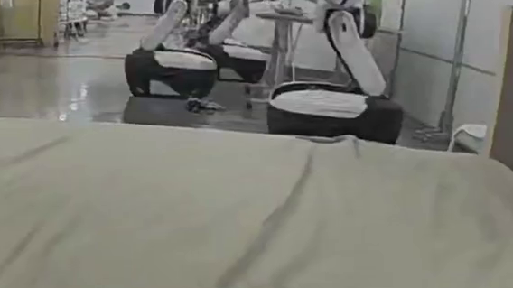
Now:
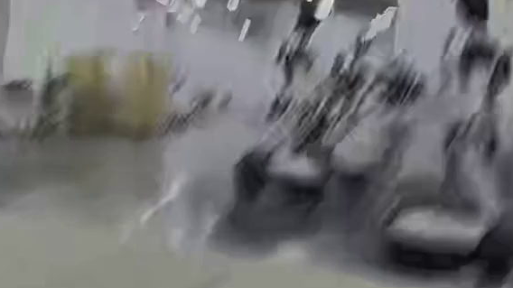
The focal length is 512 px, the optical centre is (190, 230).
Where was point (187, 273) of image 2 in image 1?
[32, 143]
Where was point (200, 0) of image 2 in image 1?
out of view
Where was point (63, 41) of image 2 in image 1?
out of view
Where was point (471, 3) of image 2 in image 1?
out of view
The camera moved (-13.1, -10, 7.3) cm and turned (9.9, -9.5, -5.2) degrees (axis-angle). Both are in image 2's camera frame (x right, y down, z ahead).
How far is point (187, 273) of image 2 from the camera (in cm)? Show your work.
In image 1: (32, 143)
Lens distortion: too large to triangulate
Estimated depth ≈ 96.6 cm
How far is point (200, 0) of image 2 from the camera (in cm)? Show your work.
In image 1: out of view, so can't triangulate
Estimated depth ≈ 736.0 cm
